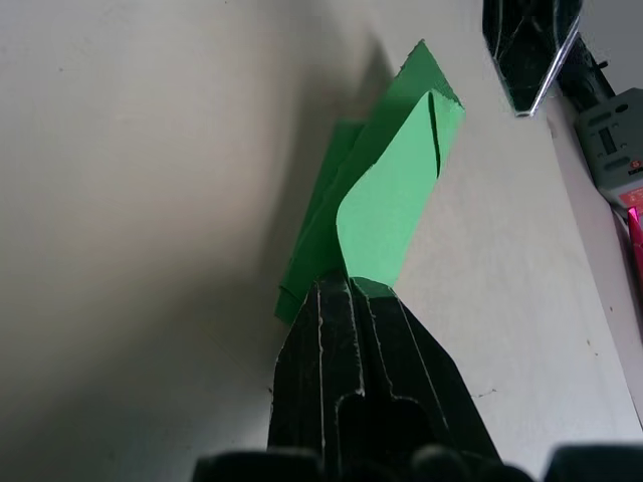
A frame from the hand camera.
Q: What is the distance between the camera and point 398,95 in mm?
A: 138mm
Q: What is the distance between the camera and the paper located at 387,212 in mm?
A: 120mm
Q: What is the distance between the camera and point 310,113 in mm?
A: 129mm
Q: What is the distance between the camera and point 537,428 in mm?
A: 152mm
